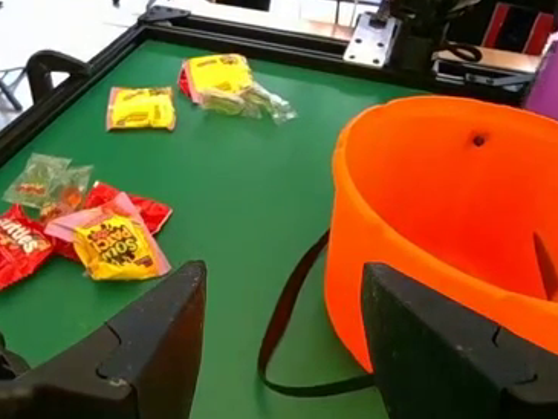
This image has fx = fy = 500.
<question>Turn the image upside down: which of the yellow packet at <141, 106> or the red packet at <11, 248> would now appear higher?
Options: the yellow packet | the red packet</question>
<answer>the red packet</answer>
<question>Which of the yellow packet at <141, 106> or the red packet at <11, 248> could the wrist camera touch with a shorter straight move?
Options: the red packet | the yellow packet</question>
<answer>the red packet</answer>
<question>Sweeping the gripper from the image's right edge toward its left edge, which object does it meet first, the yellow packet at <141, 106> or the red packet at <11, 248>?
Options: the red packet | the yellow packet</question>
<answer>the yellow packet</answer>
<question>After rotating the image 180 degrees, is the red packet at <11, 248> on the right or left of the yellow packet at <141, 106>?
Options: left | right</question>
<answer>right</answer>
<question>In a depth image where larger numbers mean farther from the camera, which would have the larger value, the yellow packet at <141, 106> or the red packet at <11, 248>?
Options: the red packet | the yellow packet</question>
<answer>the yellow packet</answer>
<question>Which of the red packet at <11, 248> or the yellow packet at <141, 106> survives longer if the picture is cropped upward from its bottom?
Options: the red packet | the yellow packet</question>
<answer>the yellow packet</answer>
